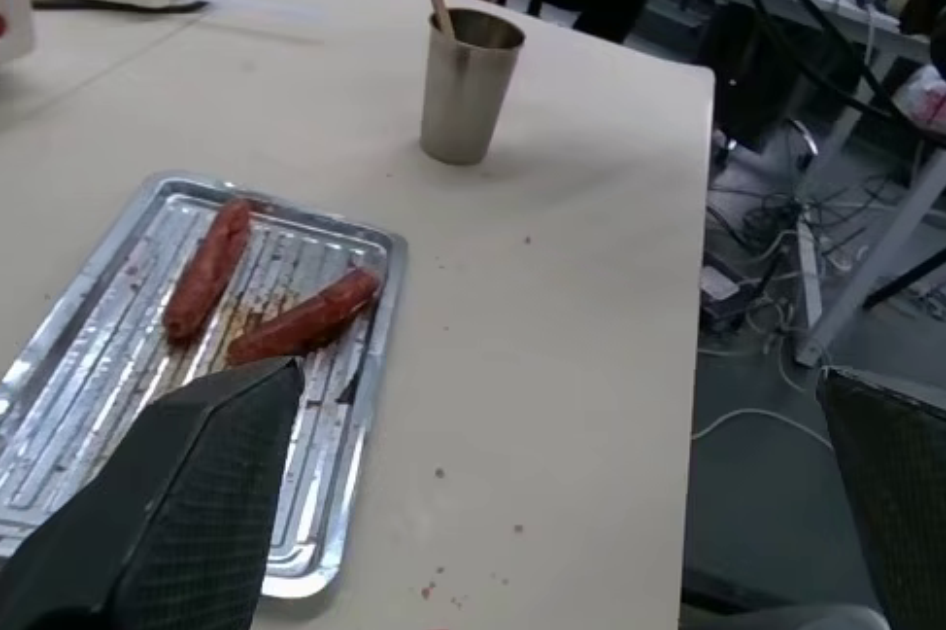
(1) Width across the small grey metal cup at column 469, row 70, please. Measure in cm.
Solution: 5.0 cm
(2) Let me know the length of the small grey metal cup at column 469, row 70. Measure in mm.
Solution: 104 mm
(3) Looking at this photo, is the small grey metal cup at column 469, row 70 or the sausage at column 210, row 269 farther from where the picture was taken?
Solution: the small grey metal cup
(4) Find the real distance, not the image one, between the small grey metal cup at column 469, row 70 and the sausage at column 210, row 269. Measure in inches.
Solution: 8.1 in
